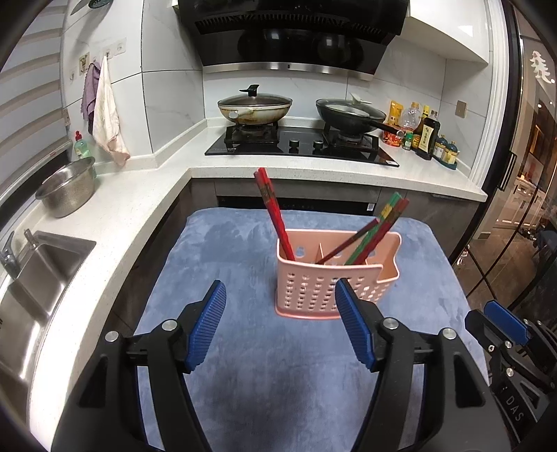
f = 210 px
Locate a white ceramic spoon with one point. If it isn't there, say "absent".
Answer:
absent
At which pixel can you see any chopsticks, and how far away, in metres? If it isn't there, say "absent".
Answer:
[273, 212], 0.268 meters
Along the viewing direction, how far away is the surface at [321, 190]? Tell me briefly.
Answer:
Roughly 0.718 meters.
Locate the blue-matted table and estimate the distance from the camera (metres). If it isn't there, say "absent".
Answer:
[244, 382], 0.252 meters
